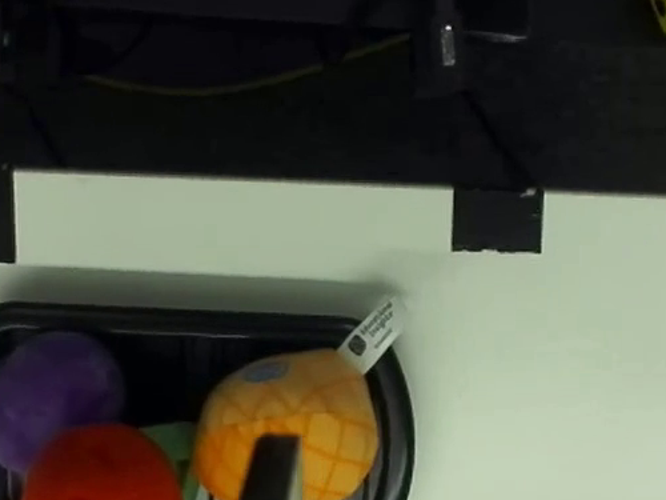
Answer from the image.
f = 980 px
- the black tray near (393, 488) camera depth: 0.529 m.
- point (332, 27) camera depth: 0.537 m.
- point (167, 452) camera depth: 0.507 m.
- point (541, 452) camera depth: 0.557 m.
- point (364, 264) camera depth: 0.545 m.
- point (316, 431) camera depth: 0.471 m.
